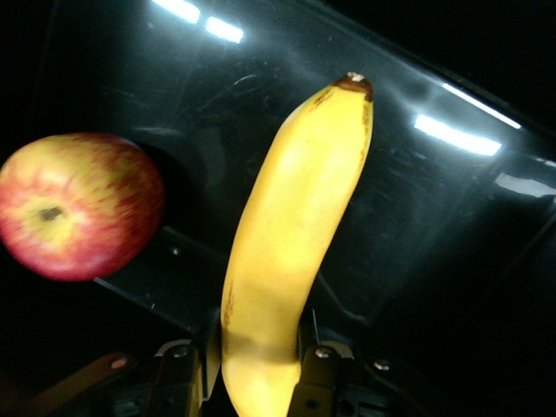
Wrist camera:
Quick one: depth of the glossy box floor @ (434,216) in m? -> roughly 0.190 m
What's the depth of the banana @ (296,234) in this frame in m? -> roughly 0.120 m
If you stretched a string from the banana @ (296,234) straight to the spot at pixel (43,354), how long would it be in m? -> roughly 0.170 m
What's the distance to the spot at pixel (387,262) from the camera position in m? -> roughly 0.201 m
How far is the spot at pixel (387,262) away from the glossy box floor @ (434,216) in m? -> roughly 0.038 m
How far back from the lens is the spot at pixel (387,146) in m? -> roughly 0.182 m
I'm wondering how far the spot at pixel (441,229) is from the spot at pixel (422,159). In m, please. -> roughly 0.042 m
The spot at pixel (387,146) to the spot at pixel (531,104), how far in m? -> roughly 0.069 m
